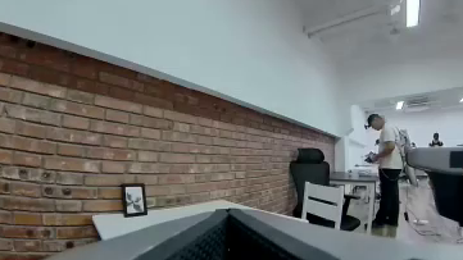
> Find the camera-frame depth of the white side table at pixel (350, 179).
Looks like 2166 millimeters.
